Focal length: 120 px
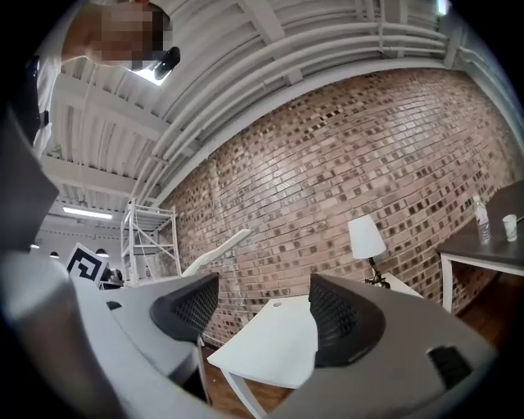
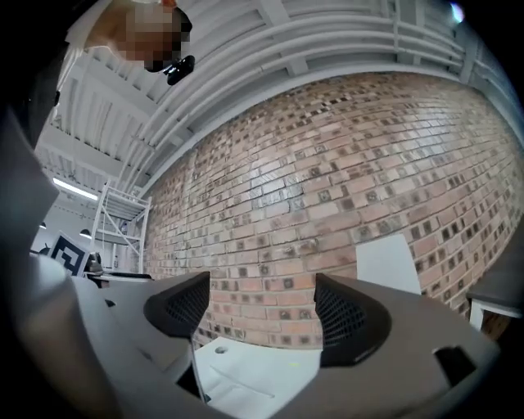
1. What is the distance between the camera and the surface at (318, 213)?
It's about 0.456 m away.
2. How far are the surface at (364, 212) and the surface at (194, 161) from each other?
Best guess: 1.298 m.
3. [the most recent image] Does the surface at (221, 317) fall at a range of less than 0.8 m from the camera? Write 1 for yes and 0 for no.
1
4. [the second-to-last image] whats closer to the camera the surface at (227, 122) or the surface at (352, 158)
The surface at (352, 158) is closer to the camera.
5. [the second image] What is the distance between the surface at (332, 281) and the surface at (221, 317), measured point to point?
About 0.693 m.
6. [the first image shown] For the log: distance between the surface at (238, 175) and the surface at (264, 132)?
I'd say 0.478 m.
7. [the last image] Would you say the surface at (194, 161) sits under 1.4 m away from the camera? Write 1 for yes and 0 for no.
1
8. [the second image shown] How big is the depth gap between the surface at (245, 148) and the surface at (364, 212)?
Something like 0.377 m.
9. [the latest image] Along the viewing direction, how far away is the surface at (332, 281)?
Its depth is about 0.068 m.
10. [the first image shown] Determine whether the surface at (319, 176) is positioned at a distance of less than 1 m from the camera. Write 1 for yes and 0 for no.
1
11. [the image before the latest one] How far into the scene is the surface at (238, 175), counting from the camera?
About 1.113 m from the camera.
